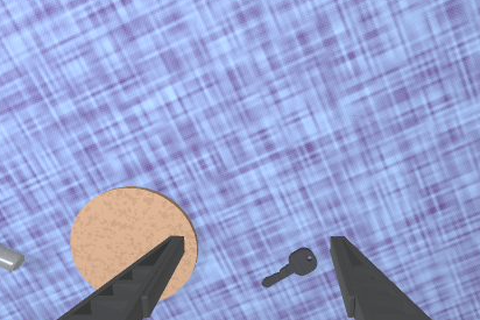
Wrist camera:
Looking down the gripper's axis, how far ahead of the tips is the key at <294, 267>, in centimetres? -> 9.7
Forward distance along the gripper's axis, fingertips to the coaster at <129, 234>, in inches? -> 3.9
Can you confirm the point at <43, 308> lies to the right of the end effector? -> No.
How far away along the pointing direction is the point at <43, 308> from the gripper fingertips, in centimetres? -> 10.2
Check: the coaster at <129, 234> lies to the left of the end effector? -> Yes.
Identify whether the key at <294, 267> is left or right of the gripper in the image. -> right
